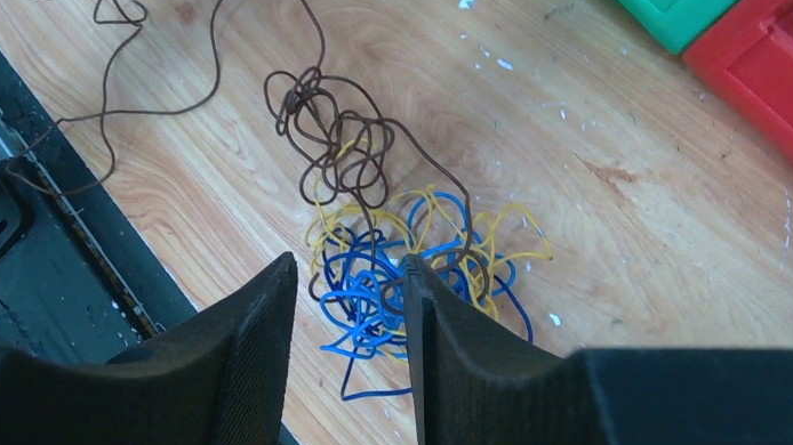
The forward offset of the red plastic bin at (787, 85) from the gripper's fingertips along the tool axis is 63 millimeters.
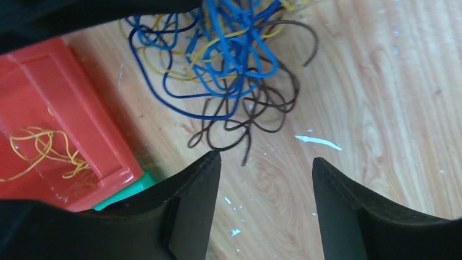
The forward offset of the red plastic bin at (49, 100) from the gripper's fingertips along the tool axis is 41 millimeters.
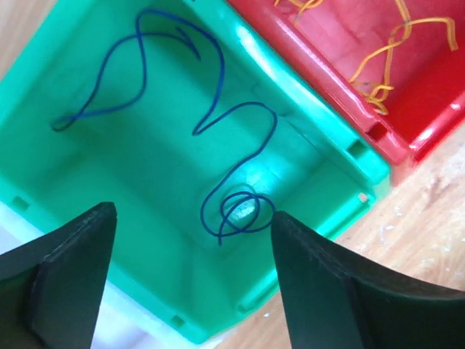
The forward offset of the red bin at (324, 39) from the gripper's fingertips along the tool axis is 102 millimeters.
